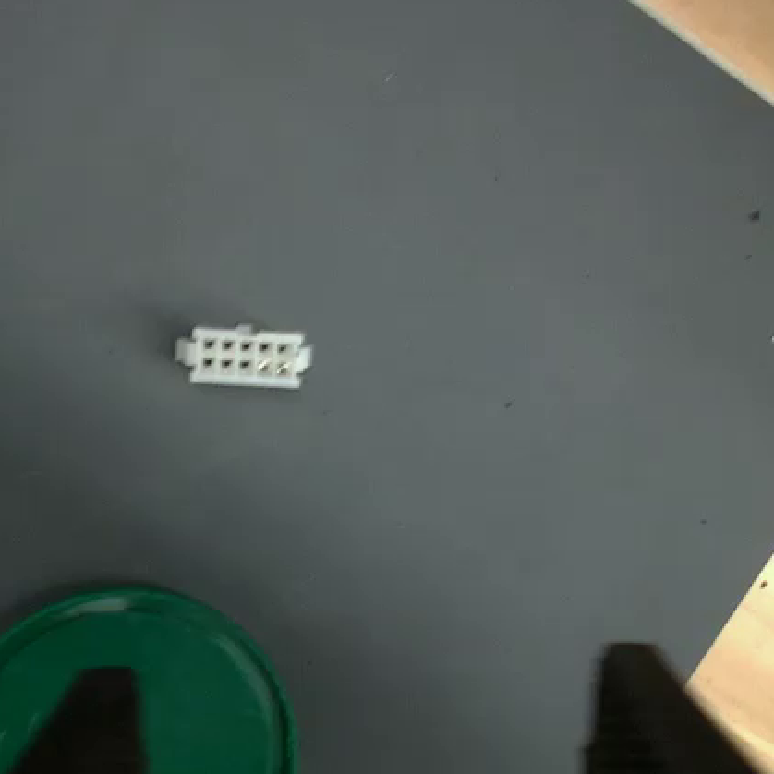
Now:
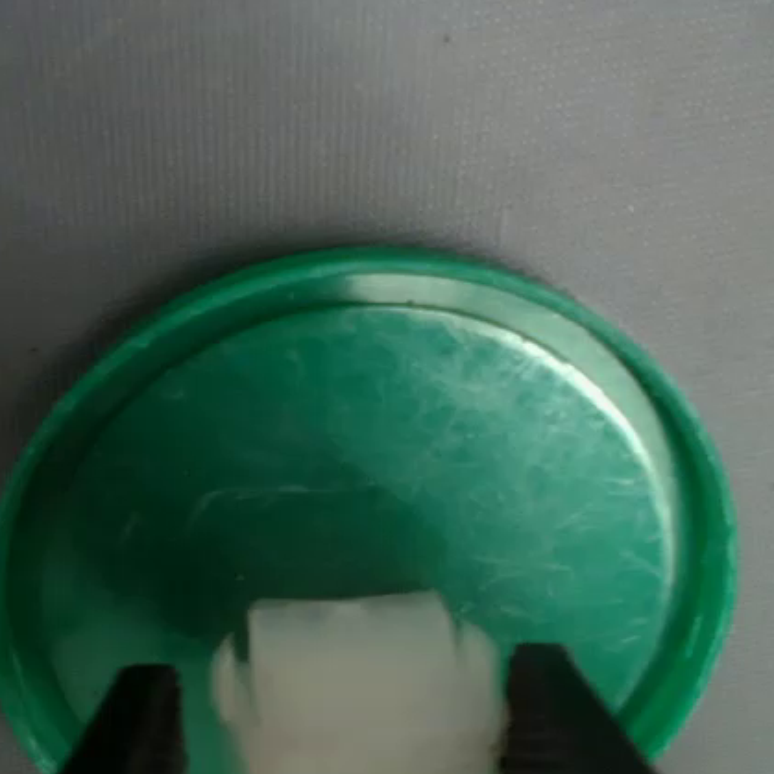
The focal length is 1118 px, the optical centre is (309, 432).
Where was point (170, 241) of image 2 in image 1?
[16, 621]
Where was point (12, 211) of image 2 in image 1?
out of view
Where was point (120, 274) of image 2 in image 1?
out of view
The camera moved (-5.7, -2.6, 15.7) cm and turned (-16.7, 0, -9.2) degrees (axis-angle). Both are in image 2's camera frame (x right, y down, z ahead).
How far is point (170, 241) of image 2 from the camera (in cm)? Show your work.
In image 1: (16, 621)
Lens distortion: small
With the camera's turn undone = (16, 621) rotated by (16.7, 0, 9.2) degrees = (16, 245)
Parallax in x = 16 - 170 = -154 px
Pixels from centre = 16 - 309 = -293 px
Depth = (focal length * move right - pixels from centre * move ahead) / parallax = (1118 * (-5.7) - (-293) * 15.7) / (-154) = (-6372.6 - (-4600.1)) / (-154) = -1772.5 / (-154) = 11.5 cm
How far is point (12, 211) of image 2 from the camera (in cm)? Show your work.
In image 1: out of view, so can't triangulate
Depth by eye ~ 11.3 cm
